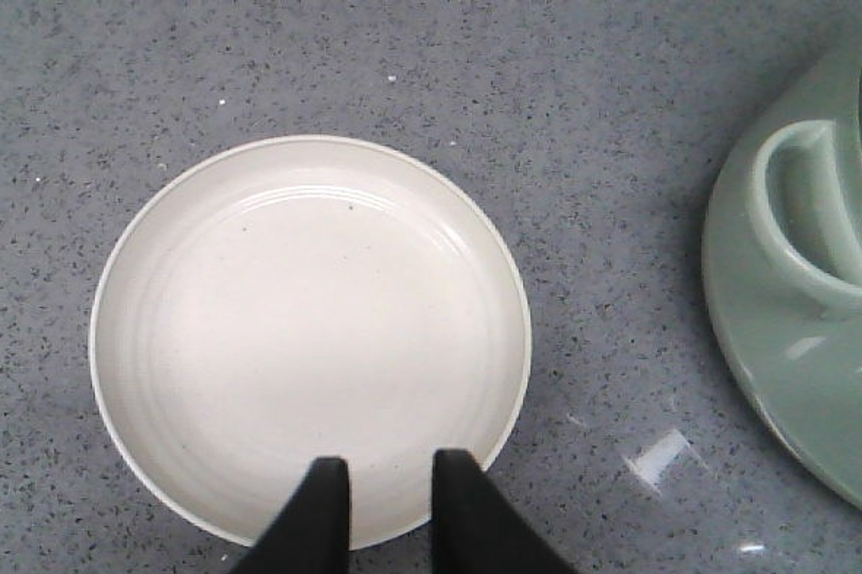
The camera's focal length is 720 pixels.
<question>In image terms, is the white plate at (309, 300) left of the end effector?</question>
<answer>Yes</answer>
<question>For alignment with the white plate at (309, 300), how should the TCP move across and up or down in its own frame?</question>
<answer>Move 3.6 cm to the left and 5.0 cm down.</answer>
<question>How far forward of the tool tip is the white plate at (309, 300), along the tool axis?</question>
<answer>23.3 cm in the pointing direction.</answer>
